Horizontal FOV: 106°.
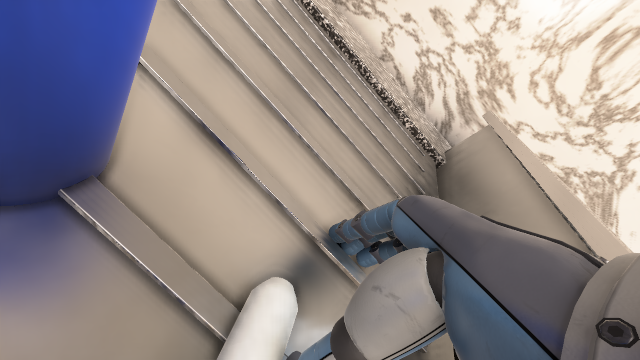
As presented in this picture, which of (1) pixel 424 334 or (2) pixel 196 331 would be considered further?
(2) pixel 196 331

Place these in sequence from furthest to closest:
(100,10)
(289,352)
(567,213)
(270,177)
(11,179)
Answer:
(567,213), (270,177), (289,352), (11,179), (100,10)

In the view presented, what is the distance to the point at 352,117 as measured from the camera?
0.352 meters

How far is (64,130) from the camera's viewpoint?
0.231 ft

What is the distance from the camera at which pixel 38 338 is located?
2.91 inches

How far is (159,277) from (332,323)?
9.9 cm

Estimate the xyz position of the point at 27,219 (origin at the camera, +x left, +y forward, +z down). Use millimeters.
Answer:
(102, 85, 14)

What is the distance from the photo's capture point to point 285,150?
20.5 centimetres

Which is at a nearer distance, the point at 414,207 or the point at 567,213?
the point at 414,207

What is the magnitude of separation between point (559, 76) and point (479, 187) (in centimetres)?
44.5

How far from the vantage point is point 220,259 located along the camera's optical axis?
0.401 ft

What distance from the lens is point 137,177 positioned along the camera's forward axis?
116 millimetres

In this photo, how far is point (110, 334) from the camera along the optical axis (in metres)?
0.084

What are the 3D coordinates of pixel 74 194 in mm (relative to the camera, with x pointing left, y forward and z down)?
(93, 93, 5)

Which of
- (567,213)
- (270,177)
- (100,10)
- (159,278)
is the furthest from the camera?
(567,213)

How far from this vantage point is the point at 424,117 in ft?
2.224

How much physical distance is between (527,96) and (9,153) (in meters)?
0.845

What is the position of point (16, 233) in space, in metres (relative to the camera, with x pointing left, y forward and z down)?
(0.102, 0.082, 0.018)

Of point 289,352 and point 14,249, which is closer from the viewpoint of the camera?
point 14,249

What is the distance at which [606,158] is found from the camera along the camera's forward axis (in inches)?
24.35

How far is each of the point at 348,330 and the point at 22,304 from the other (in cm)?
10.2

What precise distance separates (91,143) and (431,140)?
596mm
